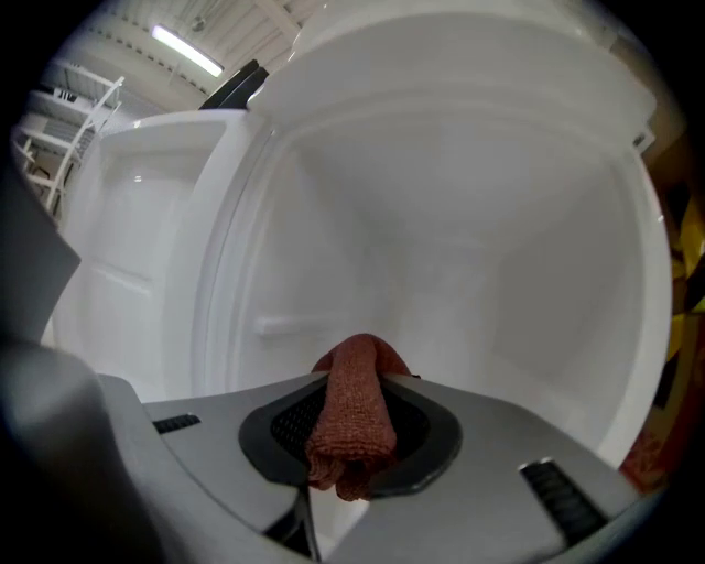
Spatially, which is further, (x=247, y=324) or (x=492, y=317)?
(x=492, y=317)

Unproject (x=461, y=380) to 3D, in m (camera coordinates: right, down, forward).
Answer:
(0.136, 0.125, 0.171)

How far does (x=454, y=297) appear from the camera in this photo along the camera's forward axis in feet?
0.62

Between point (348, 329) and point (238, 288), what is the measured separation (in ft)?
0.49

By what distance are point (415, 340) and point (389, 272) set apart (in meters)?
0.10

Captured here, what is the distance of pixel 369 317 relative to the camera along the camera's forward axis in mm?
220

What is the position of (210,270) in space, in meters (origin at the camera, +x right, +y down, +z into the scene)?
(-0.102, -0.008, 0.097)

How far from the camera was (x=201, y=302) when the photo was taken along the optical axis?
0.310 feet

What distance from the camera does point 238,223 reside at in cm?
10.2

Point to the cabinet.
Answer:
[475, 220]

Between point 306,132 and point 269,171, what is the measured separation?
0.04 meters

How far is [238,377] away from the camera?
11.7 centimetres

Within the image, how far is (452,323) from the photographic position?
187 mm

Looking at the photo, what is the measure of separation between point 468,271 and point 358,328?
161 mm

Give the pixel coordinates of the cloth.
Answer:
(353,418)

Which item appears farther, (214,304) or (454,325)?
(454,325)

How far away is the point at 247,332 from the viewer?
4.78 inches

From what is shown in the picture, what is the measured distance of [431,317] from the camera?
19.7cm
